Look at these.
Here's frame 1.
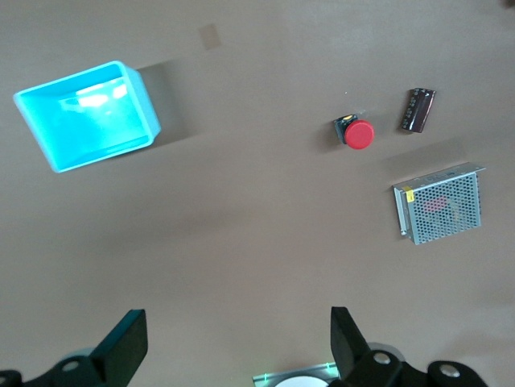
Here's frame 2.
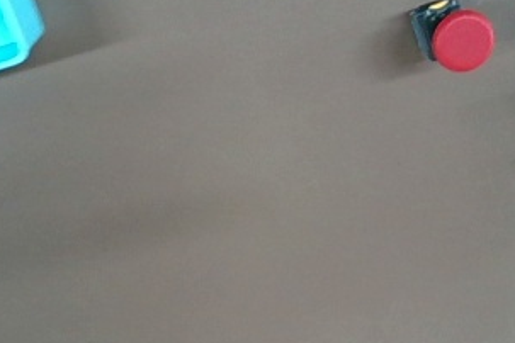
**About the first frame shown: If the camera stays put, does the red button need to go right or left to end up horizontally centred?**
left

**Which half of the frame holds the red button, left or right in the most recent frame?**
right

